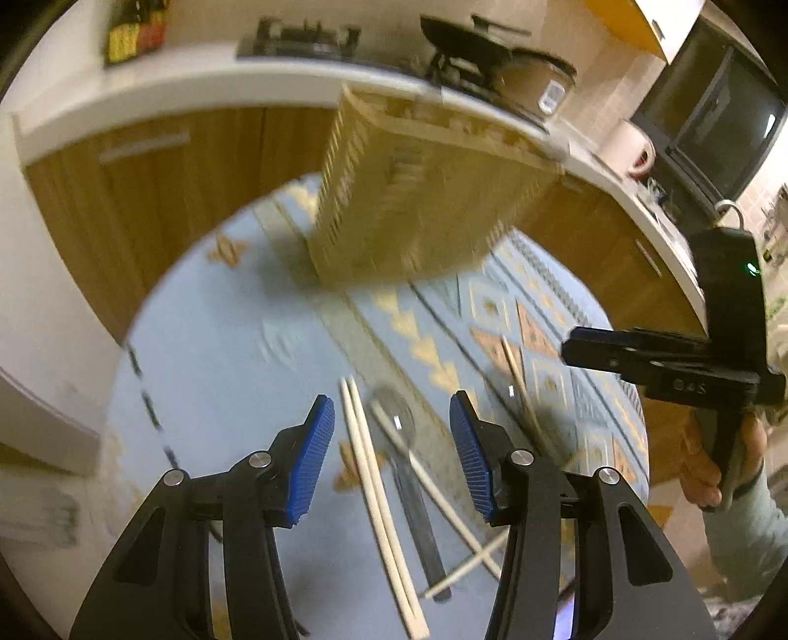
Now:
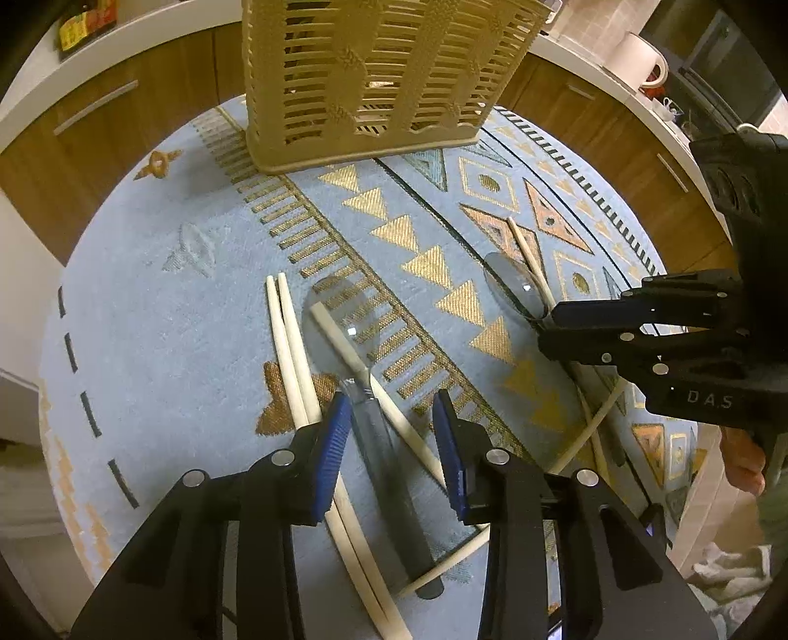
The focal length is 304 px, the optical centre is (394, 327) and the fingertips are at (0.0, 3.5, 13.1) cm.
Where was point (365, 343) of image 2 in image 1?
[406, 432]
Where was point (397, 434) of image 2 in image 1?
[426, 492]
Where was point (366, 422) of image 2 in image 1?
[407, 484]
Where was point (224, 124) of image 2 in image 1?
[284, 224]
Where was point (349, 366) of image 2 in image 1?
[396, 447]
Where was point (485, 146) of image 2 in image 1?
[489, 270]
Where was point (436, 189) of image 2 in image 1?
[453, 315]
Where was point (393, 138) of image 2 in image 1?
[426, 268]
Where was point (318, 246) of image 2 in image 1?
[374, 359]
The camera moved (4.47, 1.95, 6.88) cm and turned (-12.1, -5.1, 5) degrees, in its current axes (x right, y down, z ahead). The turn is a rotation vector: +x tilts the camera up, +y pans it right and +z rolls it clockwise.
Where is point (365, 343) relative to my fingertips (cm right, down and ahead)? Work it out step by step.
Same point in image 1: (406, 432)
Lens distortion: small
With the camera's turn undone = (406, 432) rotated by (12.1, 5.1, -5) degrees = (438, 362)
Shift in x = 438 − 365 = 73 px
Pixels from centre = 438 − 394 = 44 px
Depth = (focal length × move right − pixels from centre × move ahead) ÷ shift = (304 × 4.47 − 44 × 6.88) ÷ 73 = (1358.88 − 302.72) ÷ 73 = 1056.16 ÷ 73 = 14.5 cm
Right of the camera = (x − centre x) × depth ÷ focal length = (365 − 394) × 14.5 ÷ 304 = -1.4 cm
Down from the camera = (y − centre y) × depth ÷ focal length = (343 − 327) × 14.5 ÷ 304 = 0.8 cm
From the fingertips = (right, down, depth) − fingertips = (-1.4, 0.8, 14.5) − (0.0, 3.5, 13.1) = (-1.4, -2.7, 1.4) cm
Between the fingers? no
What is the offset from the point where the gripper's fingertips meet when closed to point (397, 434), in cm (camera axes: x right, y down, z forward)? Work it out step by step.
Same point in image 1: (426, 492)
Lens distortion: large, but it mostly cancels out here
With the camera's turn undone = (426, 492) rotated by (12.1, 5.1, -5) degrees = (461, 414)
Shift in x = 461 − 397 = 64 px
Pixels from centre = 461 − 394 = 67 px
Depth = (focal length × move right − pixels from centre × move ahead) ÷ shift = (304 × 4.47 − 67 × 6.88) ÷ 64 = (1358.88 − 460.96) ÷ 64 = 897.92 ÷ 64 = 14.0 cm
Right of the camera ≈ 0.2 cm
Down from the camera ≈ 5.2 cm
From the fingertips = (right, down, depth) − fingertips = (0.2, 5.2, 14.0) − (0.0, 3.5, 13.1) = (0.2, 1.7, 0.9) cm
Between the fingers? no
